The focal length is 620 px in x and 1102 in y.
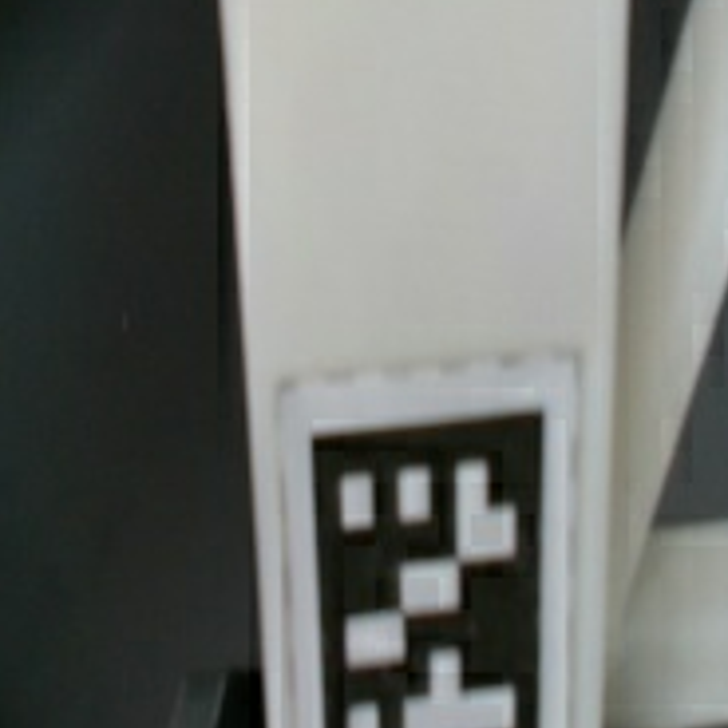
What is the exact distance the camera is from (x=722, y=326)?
0.191 m

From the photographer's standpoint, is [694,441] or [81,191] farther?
[694,441]

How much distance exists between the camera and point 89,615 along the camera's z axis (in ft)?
0.643

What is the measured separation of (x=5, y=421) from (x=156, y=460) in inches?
1.67

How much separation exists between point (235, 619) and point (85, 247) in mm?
77

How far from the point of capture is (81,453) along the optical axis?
188mm

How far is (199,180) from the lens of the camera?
0.176 m

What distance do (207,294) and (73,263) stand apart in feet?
0.121

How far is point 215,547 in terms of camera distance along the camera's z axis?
0.194 meters

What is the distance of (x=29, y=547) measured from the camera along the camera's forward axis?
0.628 feet

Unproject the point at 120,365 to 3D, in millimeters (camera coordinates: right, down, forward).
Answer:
(-70, 0, 184)

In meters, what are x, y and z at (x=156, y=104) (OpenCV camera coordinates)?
(-0.056, -0.040, 0.173)

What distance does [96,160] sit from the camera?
0.573ft

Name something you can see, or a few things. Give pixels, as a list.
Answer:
- slab [409, 223]

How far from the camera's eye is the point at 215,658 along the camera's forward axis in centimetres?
20.0

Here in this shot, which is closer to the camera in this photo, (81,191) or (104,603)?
(81,191)

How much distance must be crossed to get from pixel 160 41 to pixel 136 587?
0.092m
